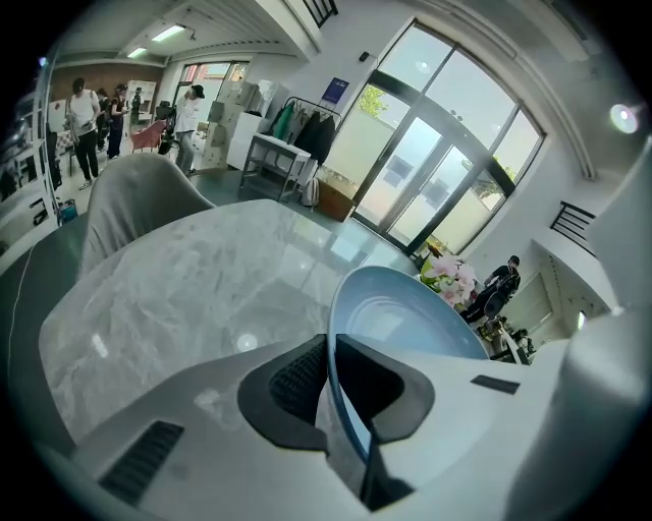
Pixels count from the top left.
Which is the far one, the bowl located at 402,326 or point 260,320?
Point 260,320.
